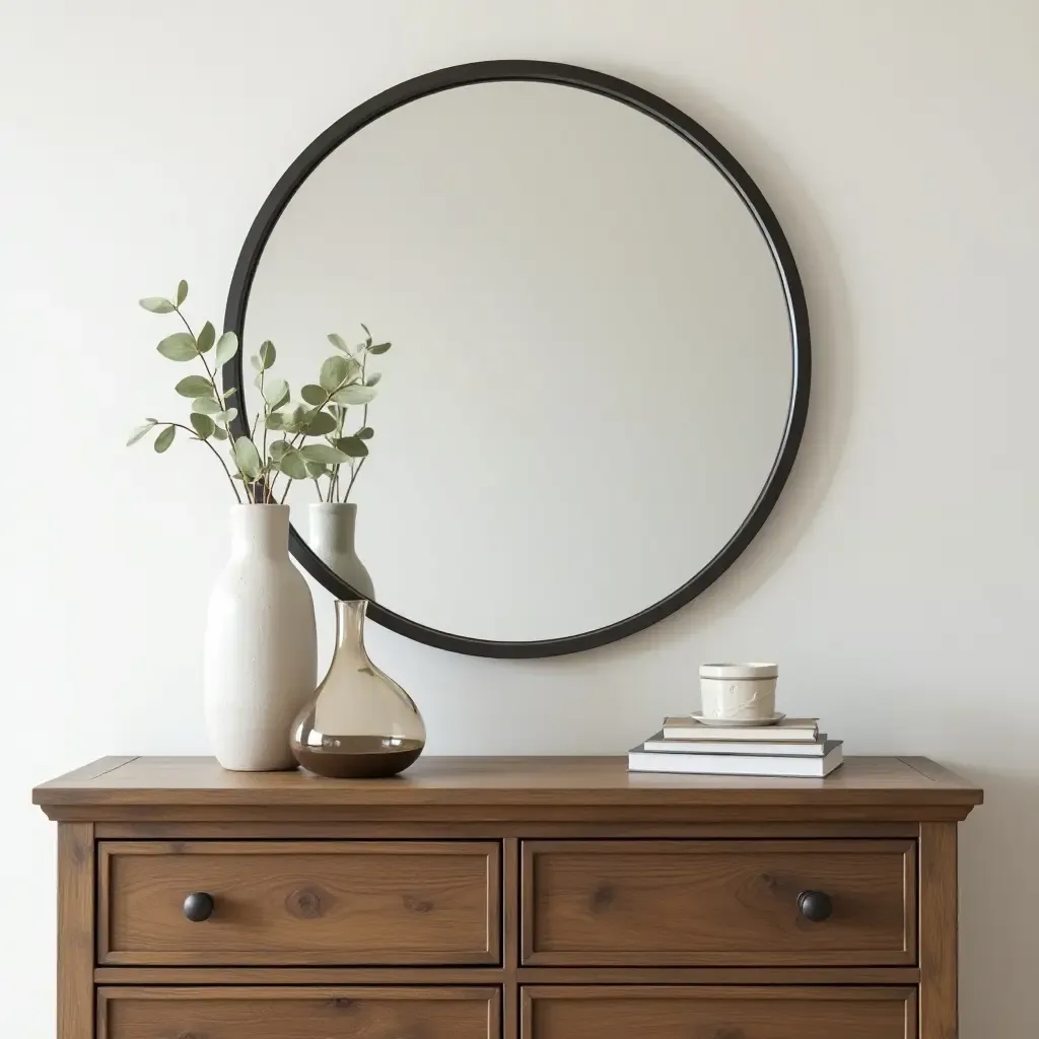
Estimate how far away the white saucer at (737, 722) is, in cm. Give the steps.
Endpoints: (690, 718), (785, 718)
True size ≈ 12.7 cm
Size in pixels = 785 − 690 = 95 px
Focal length ≈ 1210 px
Depth = focal length × true size ÷ size in pixels = 1210 × 12.7 ÷ 95 = 161.8 cm
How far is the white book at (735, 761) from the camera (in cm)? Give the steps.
Endpoints: (628, 767), (842, 758)
True size ≈ 28.1 cm
Size in pixels = √((842 − 628)² + (767 − 758)²) = 214 px
Depth = focal length × true size ÷ size in pixels = 1210 × 28.1 ÷ 214 = 158.9 cm
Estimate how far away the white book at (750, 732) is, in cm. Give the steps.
Endpoints: (662, 728), (818, 729)
True size ≈ 20.6 cm
Size in pixels = √((818 − 662)² + (729 − 728)²) = 156 px
Depth = focal length × true size ÷ size in pixels = 1210 × 20.6 ÷ 156 = 159.8 cm
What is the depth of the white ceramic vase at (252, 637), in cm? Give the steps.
Endpoints: (261, 504), (259, 771)
True size ≈ 36.2 cm
Size in pixels = √((261 − 259)² + (771 − 504)²) = 267 px
Depth = focal length × true size ÷ size in pixels = 1210 × 36.2 ÷ 267 = 164.1 cm
